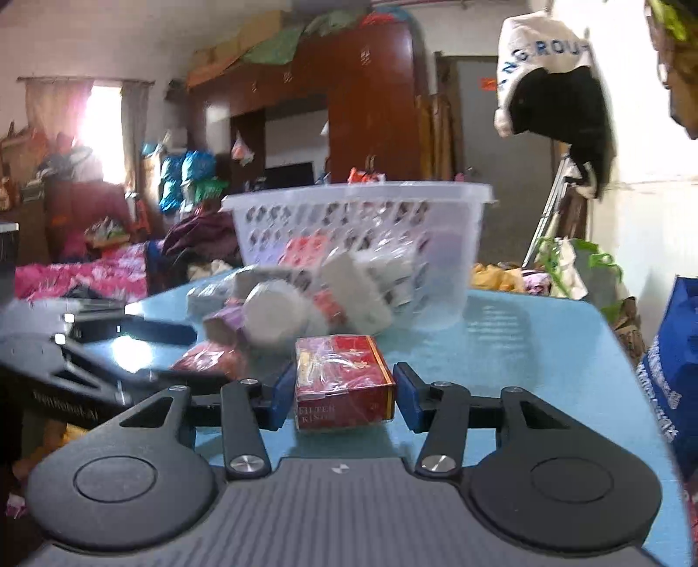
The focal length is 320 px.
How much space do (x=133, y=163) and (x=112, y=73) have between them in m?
1.237

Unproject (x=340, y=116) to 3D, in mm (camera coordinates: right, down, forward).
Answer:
(-38, -1474, 2465)

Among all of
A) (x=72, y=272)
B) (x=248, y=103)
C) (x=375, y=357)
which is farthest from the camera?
(x=248, y=103)

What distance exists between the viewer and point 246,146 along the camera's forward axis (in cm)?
316.4

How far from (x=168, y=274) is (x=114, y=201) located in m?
2.443

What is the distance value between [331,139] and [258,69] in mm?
1204

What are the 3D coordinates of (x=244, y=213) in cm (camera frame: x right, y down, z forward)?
(-10.9, -8.4, 33.0)

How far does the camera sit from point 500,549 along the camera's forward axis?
0.113 feet

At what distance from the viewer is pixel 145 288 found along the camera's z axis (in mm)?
1220

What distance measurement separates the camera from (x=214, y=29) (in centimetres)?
271.3

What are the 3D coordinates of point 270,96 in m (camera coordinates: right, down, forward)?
(-0.726, -1.887, 2.677)

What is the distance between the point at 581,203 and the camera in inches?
47.99

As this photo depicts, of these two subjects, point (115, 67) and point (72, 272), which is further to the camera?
point (115, 67)

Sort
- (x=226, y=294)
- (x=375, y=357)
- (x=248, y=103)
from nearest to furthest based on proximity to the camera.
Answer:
1. (x=375, y=357)
2. (x=226, y=294)
3. (x=248, y=103)

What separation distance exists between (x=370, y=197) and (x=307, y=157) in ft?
10.671

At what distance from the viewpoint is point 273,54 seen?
246.8 cm

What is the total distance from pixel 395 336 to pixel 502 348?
0.094 metres

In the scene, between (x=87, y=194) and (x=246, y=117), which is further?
(x=246, y=117)

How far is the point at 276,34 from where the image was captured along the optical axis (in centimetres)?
242.9

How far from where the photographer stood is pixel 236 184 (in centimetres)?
321.2

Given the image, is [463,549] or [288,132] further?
[288,132]

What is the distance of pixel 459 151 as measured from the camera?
2.478 m

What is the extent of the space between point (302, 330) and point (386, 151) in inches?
98.48
